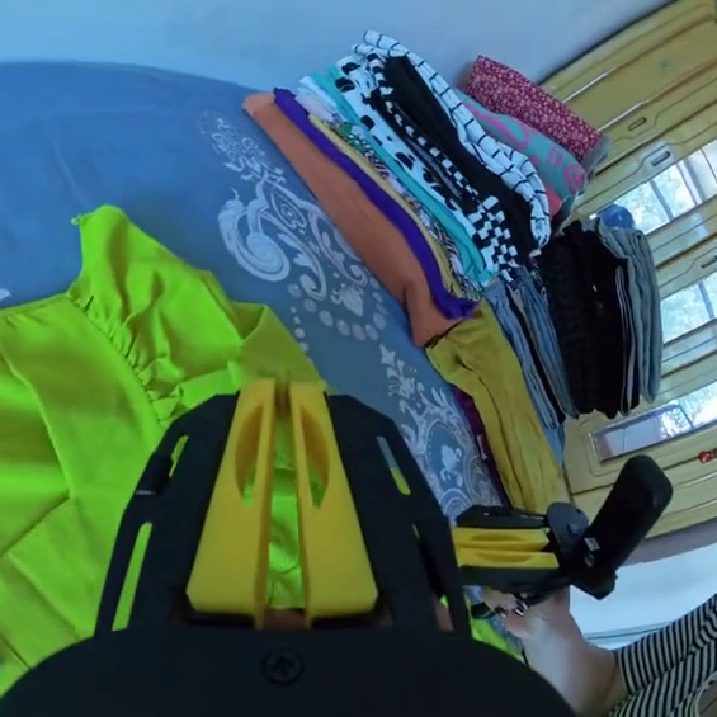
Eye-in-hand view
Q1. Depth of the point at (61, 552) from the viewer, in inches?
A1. 6.4 in.

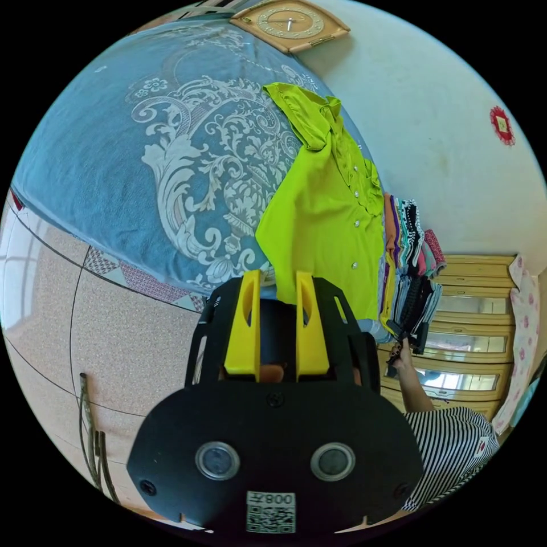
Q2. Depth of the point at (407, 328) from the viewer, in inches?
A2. 45.3 in.

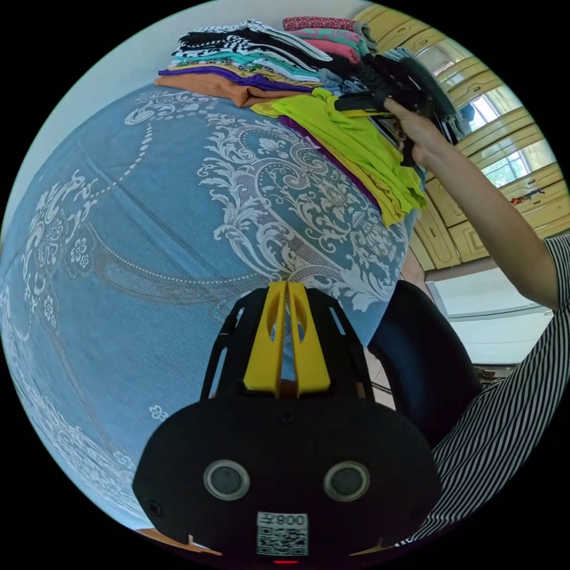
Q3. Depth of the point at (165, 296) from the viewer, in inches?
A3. 7.1 in.

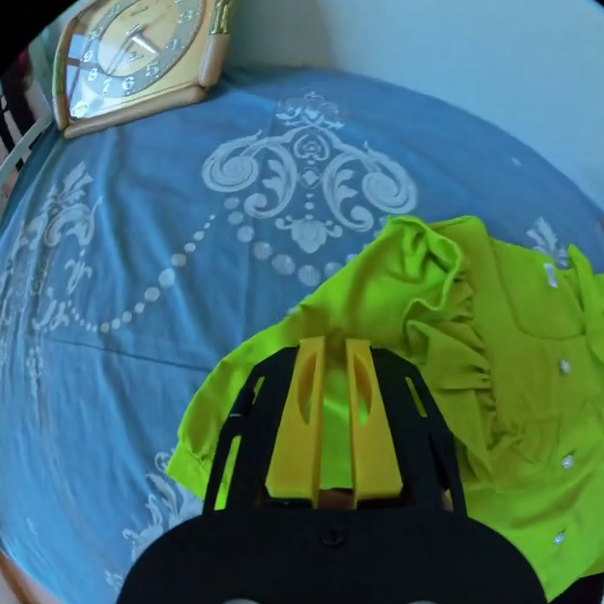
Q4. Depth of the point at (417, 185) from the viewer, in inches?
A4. 13.2 in.

